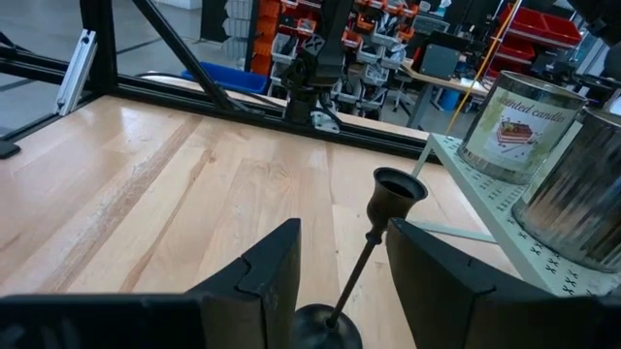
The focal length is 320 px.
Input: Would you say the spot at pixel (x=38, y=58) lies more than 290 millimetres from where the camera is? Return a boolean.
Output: true
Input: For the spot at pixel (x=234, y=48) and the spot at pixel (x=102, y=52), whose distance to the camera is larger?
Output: the spot at pixel (x=234, y=48)
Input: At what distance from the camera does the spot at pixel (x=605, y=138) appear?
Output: 191 millimetres
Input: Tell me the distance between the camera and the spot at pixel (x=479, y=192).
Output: 262 millimetres
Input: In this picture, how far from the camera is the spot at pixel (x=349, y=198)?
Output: 462 millimetres
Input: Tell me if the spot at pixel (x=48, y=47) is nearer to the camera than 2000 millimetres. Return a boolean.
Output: false
